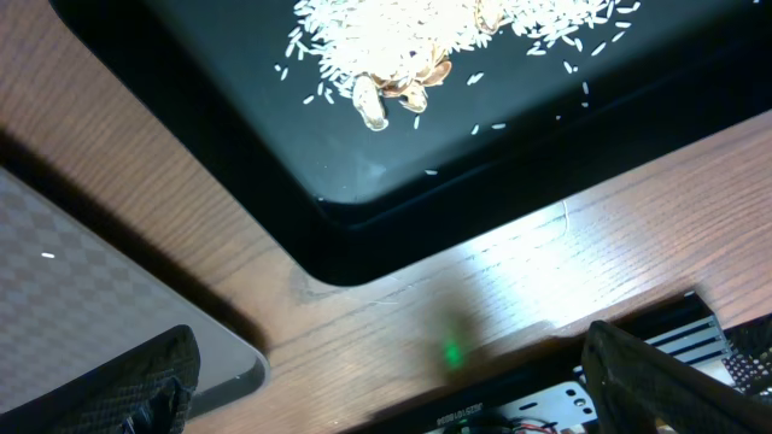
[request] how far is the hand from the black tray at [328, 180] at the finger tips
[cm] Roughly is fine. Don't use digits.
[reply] Fourteen centimetres
